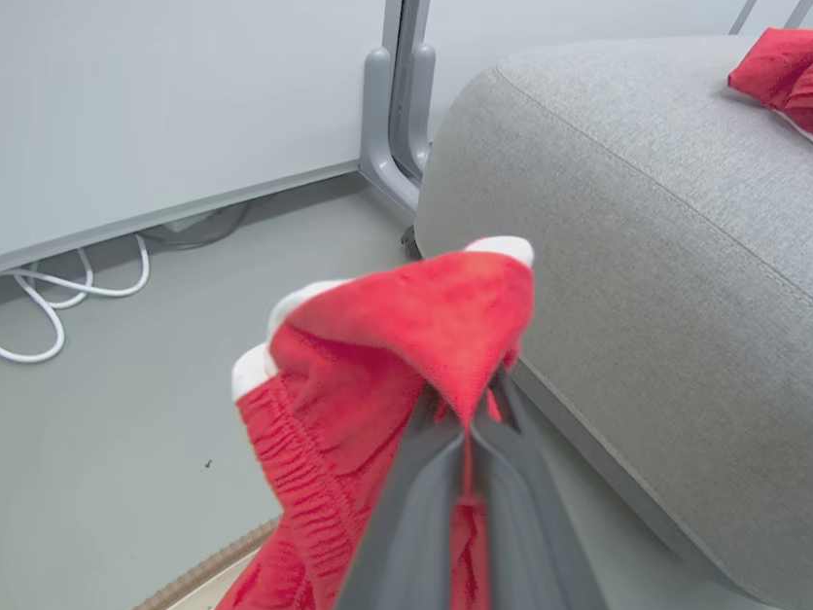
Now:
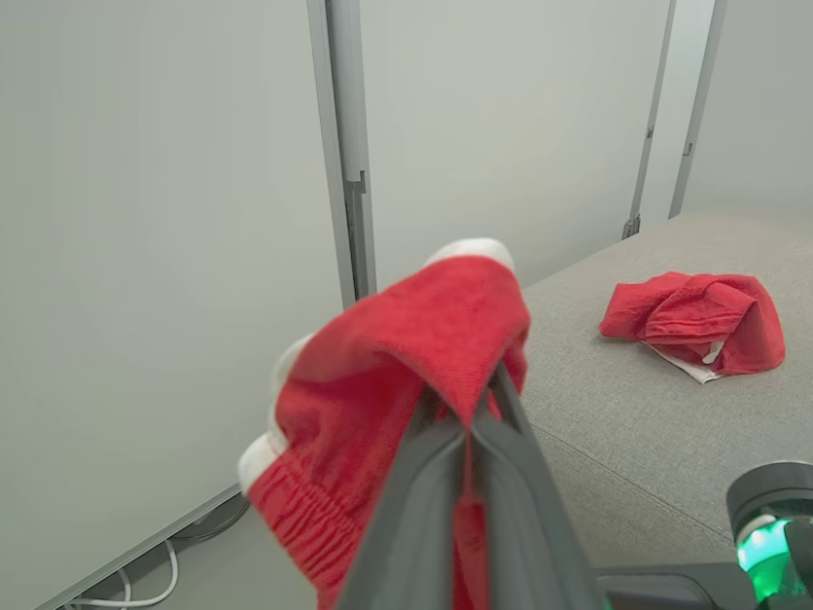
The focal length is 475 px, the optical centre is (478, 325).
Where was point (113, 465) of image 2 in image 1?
[75, 109]
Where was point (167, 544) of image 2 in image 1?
[137, 239]
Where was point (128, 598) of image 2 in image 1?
[90, 284]
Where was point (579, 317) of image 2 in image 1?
[697, 69]
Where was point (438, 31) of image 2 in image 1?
out of view
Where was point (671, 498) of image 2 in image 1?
[789, 271]
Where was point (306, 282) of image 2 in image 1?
out of view
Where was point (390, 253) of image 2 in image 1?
out of view
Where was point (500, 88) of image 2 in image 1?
out of view
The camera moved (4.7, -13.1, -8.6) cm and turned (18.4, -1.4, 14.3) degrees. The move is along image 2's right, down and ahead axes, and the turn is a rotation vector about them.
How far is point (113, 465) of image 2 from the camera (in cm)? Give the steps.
In image 1: (75, 109)
Lens distortion: too large to triangulate
Depth by eye ≈ 56.8 cm
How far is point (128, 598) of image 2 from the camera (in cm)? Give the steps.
In image 1: (90, 284)
Lens distortion: too large to triangulate
Depth by eye ≈ 63.4 cm
